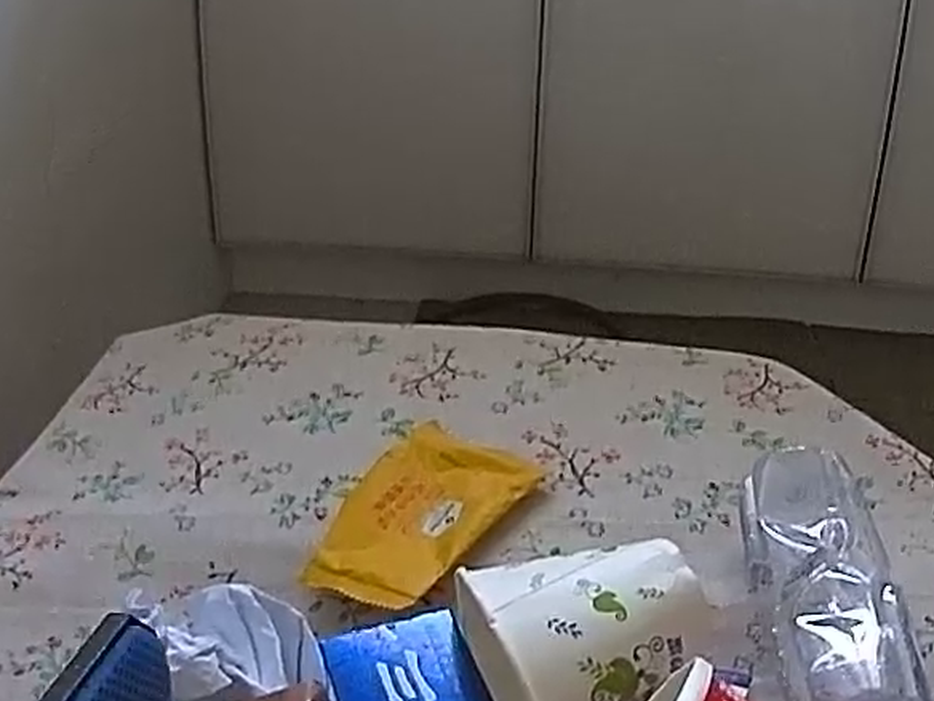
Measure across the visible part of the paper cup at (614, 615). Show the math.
Actual size ≈ 9.0 cm
Opposite edges: (479, 673), (703, 578)
Size in pixels = √((703 − 479)² + (673 − 578)²) = 243 px
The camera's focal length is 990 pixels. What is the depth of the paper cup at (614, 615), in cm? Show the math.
Distance = focal length × actual size ÷ size in pixels = 990 × 9.0 ÷ 243 = 36.7 cm
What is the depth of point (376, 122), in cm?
108.7
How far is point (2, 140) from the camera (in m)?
0.674
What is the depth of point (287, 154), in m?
1.109
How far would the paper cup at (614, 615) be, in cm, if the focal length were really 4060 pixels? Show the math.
Distance = focal length × actual size ÷ size in pixels = 4060 × 9.0 ÷ 243 = 150.4 cm
